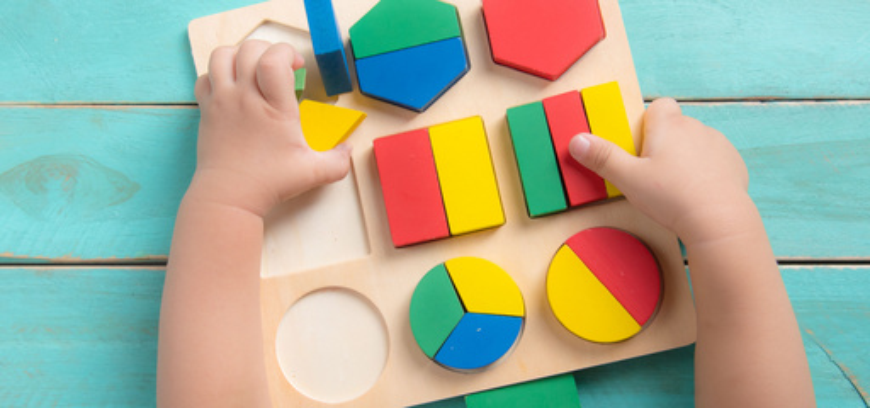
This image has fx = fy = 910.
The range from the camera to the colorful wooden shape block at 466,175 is 0.454 meters.
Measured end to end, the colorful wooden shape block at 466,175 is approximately 0.056 meters.
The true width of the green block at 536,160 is 0.019 meters.
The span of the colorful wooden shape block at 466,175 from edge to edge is 0.028 meters.
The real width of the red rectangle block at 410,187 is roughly 0.027 meters.
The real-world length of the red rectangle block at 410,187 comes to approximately 0.055 meters.
